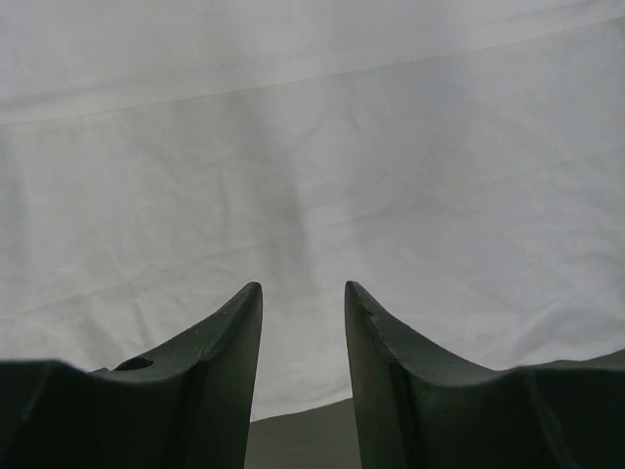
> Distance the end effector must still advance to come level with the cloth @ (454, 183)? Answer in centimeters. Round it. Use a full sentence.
The forward offset of the cloth @ (454, 183) from the gripper's fingertips along the gripper's pointing direction is 8 cm.
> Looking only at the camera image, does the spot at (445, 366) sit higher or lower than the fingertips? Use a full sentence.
In the camera image, the spot at (445, 366) appears lower than the fingertips.
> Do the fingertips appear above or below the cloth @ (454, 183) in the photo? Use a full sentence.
In the photo, the fingertips are below the cloth @ (454, 183).
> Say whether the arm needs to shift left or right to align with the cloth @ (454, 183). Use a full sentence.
Aligning the TCP with the cloth @ (454, 183) requires a shift to the right.
